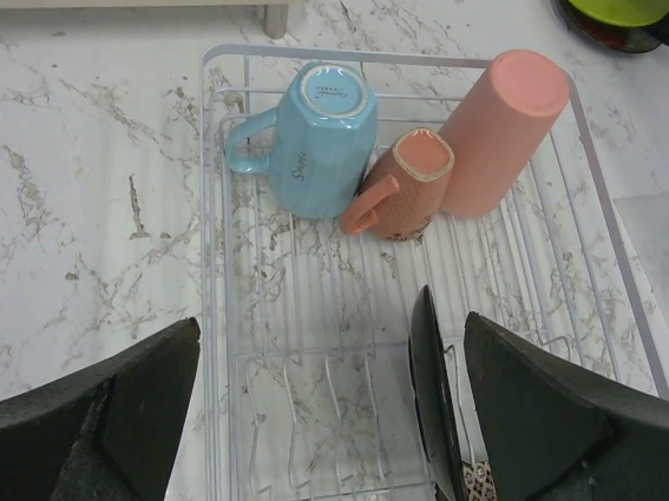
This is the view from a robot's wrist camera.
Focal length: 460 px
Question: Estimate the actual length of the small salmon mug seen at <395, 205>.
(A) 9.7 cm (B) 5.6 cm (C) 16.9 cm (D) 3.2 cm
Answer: (A) 9.7 cm

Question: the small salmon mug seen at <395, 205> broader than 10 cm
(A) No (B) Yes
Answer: (A) No

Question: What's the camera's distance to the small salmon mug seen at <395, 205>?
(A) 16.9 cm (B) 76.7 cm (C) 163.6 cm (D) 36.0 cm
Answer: (D) 36.0 cm

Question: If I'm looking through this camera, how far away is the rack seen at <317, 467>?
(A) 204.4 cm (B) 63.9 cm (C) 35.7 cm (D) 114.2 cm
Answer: (C) 35.7 cm

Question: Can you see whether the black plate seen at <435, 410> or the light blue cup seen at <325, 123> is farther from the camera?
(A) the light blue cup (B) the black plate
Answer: (A) the light blue cup

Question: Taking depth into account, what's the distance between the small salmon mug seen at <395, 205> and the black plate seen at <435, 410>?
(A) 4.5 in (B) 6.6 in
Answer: (B) 6.6 in

